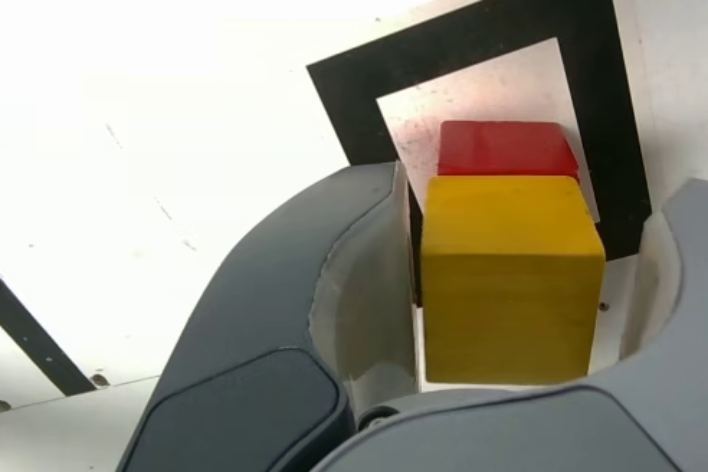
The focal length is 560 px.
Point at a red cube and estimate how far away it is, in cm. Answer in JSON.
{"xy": [505, 150], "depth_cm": 16.8}
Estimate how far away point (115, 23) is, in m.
0.185
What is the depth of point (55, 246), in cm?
23.4
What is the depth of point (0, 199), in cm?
22.4
